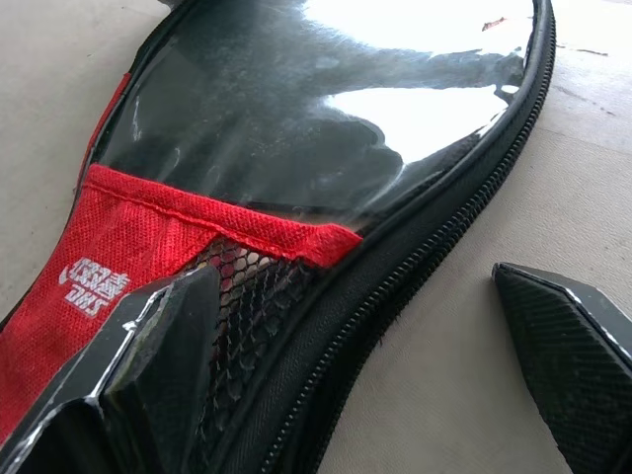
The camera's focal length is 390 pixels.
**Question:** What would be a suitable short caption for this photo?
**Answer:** Zippered case between gripper fingers

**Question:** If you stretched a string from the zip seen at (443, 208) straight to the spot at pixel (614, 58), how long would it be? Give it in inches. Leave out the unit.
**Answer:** 2.9

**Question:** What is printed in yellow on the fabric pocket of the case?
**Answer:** The printing on the pocket is white, not yellow.

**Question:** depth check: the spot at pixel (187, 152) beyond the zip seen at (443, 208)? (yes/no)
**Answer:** Yes.

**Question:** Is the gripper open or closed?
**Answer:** Open

